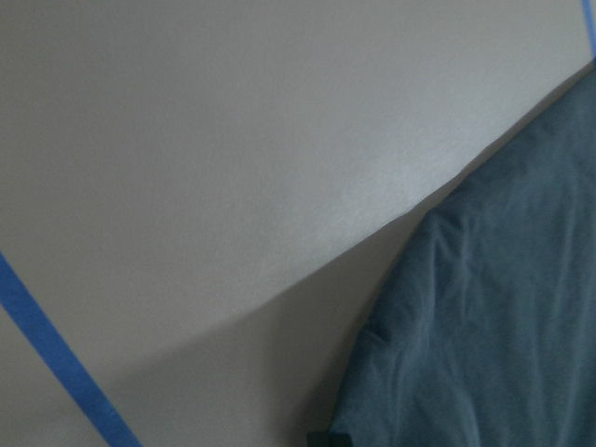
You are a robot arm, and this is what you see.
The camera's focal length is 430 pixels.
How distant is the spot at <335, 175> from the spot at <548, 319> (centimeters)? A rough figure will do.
18 centimeters
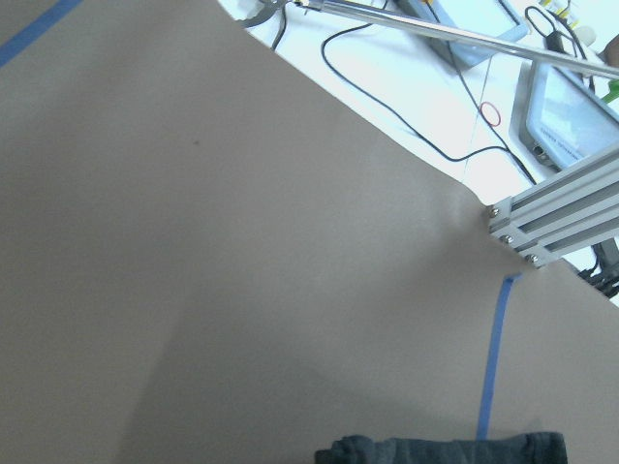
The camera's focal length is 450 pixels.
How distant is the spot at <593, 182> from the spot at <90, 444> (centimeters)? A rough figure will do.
34 centimeters
